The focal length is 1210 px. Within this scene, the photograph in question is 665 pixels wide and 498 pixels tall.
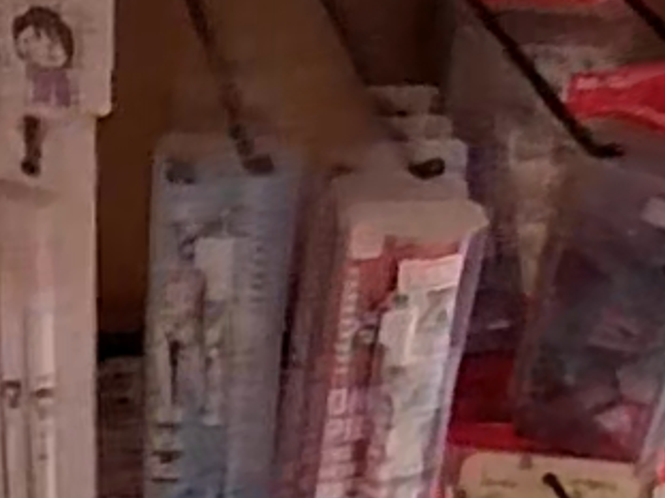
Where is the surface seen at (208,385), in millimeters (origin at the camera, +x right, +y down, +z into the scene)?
(-45, 49, 433)

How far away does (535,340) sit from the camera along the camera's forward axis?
22.58 inches

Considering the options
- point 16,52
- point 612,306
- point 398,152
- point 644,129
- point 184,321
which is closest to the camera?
point 16,52

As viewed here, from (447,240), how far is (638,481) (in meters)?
0.24

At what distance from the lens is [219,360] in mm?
431

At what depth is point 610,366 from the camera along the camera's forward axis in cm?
55.0

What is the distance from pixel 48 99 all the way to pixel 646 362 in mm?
301

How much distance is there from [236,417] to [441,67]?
225mm

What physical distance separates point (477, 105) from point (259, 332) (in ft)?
0.66

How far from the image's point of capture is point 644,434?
55.4cm

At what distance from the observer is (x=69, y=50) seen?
0.35 m

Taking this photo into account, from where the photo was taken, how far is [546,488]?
0.56 meters

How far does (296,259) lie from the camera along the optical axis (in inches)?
16.55

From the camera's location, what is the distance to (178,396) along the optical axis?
0.45 metres

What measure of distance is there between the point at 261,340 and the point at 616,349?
18.8 cm

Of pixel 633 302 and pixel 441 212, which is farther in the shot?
pixel 633 302

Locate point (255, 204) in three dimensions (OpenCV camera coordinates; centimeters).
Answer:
(-2.6, -1.5, 40.8)

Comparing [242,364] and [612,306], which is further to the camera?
[612,306]

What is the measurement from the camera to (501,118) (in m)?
0.57

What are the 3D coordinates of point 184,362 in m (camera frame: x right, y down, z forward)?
(-0.053, 0.041, 0.437)

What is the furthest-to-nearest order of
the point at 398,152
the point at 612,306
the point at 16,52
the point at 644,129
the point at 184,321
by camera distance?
the point at 612,306 > the point at 644,129 > the point at 184,321 > the point at 398,152 > the point at 16,52

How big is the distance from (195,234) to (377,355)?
2.92 inches

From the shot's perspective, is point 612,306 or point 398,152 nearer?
point 398,152
